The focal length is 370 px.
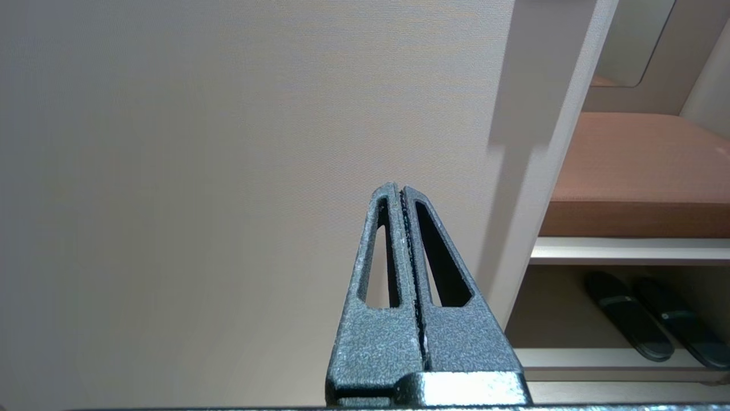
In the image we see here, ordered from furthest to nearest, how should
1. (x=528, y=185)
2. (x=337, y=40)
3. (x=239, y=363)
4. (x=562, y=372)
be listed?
(x=562, y=372) → (x=239, y=363) → (x=528, y=185) → (x=337, y=40)

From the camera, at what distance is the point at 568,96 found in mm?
394

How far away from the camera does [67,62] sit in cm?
35.7

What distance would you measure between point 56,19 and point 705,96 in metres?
1.30

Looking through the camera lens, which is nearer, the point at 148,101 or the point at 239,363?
the point at 148,101

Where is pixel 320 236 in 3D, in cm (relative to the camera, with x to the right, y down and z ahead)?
(-5.9, 3.4, 48.5)

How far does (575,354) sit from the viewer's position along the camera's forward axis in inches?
33.84

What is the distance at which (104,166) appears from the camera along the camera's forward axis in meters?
0.42

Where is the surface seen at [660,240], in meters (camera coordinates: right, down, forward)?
(0.543, 0.056, 0.683)

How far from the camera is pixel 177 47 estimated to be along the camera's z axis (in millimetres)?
354

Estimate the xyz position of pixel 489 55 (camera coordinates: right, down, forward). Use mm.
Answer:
(122, -154, 368)

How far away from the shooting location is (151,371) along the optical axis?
63.8 cm

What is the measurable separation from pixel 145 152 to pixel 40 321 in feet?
1.21

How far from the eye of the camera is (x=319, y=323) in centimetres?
58.0

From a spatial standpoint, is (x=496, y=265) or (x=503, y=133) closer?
(x=503, y=133)

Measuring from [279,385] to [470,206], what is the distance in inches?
18.94

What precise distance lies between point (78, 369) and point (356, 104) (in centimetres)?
65.6

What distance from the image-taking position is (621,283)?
1.00m

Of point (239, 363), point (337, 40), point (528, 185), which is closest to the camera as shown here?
point (337, 40)

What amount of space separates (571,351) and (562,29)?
0.78 m

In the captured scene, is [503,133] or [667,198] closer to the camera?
[503,133]

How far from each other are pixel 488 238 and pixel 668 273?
85.5 centimetres

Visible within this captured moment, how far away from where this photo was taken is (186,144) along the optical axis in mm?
408
